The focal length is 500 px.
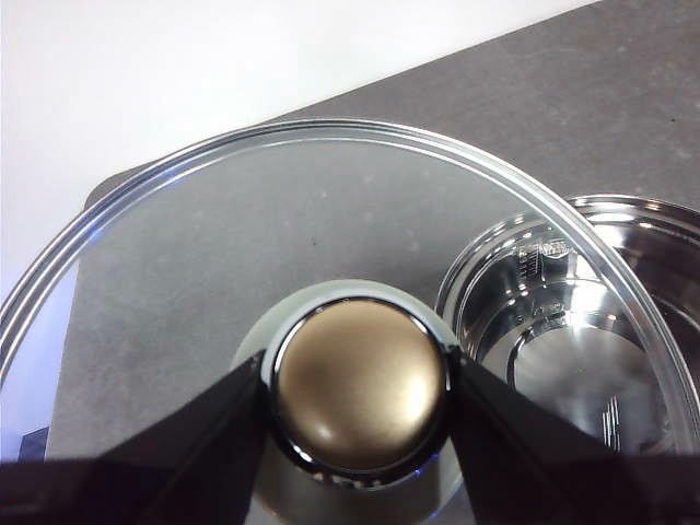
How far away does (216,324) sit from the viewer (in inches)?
23.79

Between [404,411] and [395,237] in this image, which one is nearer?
[404,411]

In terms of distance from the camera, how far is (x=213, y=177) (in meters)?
0.783

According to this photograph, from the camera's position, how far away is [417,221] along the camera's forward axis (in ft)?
2.035

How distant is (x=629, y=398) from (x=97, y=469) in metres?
0.414

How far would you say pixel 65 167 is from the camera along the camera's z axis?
2.654 feet

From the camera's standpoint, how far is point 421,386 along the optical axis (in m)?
0.107

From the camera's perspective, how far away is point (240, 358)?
4.97 inches

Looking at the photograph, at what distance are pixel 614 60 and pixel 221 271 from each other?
2.056 ft

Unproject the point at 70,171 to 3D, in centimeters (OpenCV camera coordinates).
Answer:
(-47.1, -15.1, 81.7)

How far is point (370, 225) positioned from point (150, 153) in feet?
1.415

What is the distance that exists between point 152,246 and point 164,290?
93mm

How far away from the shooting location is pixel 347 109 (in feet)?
2.638

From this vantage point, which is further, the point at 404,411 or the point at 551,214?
the point at 551,214

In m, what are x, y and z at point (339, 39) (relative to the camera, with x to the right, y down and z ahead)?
(-0.029, -0.339, 0.757)

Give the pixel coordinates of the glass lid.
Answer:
(275, 218)

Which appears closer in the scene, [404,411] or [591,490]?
[591,490]

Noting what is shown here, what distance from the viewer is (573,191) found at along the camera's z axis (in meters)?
0.589

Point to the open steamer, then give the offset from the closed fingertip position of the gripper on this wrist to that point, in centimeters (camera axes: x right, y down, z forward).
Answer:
[614,328], offset (21.4, 2.8, 28.5)
